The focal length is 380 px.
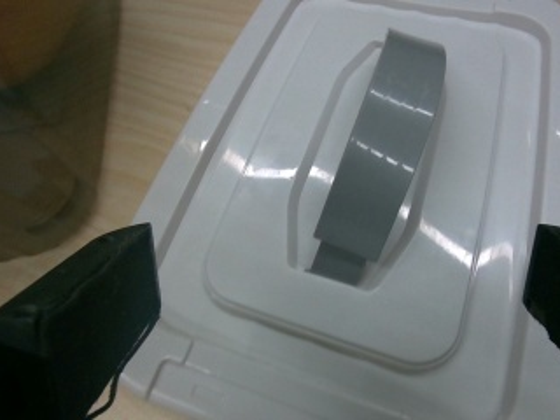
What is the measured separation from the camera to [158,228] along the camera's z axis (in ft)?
0.556

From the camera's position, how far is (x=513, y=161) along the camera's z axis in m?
0.163

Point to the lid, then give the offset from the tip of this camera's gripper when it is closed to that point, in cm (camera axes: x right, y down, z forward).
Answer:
[497, 202], offset (7.6, -1.2, 4.4)

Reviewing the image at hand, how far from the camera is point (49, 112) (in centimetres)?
20.7

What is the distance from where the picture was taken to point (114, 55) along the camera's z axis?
0.224 meters

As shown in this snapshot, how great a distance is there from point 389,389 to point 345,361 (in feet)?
0.056

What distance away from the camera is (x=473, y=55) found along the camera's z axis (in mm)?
193

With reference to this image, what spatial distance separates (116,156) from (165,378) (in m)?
0.110

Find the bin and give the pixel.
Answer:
(16,165)

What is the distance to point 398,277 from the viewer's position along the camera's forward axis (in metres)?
0.136

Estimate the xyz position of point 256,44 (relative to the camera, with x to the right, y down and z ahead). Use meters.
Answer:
(-0.013, -0.092, 0.213)

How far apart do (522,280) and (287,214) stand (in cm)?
9.5

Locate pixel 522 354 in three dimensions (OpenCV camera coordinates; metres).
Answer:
(0.080, 0.048, 0.119)

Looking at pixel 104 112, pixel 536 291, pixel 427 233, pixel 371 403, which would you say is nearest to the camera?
pixel 536 291

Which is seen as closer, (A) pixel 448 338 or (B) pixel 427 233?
(A) pixel 448 338

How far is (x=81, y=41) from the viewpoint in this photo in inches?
9.09

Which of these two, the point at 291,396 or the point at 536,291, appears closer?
the point at 536,291

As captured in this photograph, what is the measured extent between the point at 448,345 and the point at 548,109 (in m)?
0.128

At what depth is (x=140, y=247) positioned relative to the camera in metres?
0.078

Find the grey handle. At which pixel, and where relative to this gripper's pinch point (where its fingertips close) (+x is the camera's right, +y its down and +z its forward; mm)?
(384, 139), offset (18, -32, 15)
